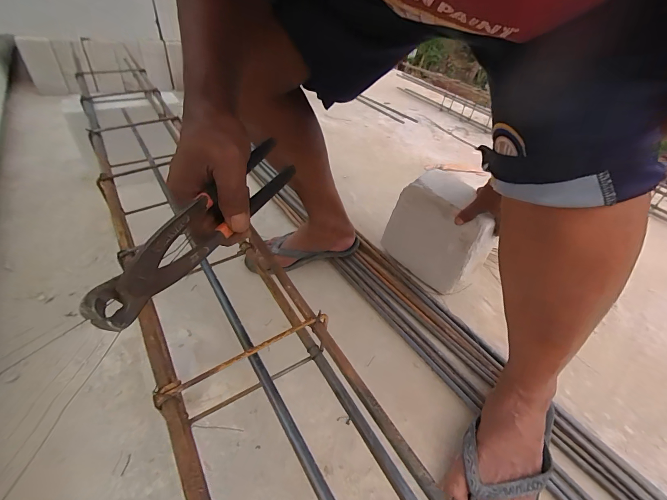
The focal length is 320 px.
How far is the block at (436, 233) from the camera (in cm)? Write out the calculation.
Edge pixels: (440, 169), (440, 294)
Physical size ≈ 27.1 cm
Apparent size = 294 − 169 = 125 px
Depth = focal length × physical size ÷ apparent size = 320 × 27.1 ÷ 125 = 69.4 cm
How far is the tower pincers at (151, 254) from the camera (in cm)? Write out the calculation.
Edge pixels: (80, 313), (275, 141)
Physical size ≈ 21.4 cm
Apparent size = √((275 − 80)² + (313 − 141)²) = 260 px
Depth = focal length × physical size ÷ apparent size = 320 × 21.4 ÷ 260 = 26.3 cm
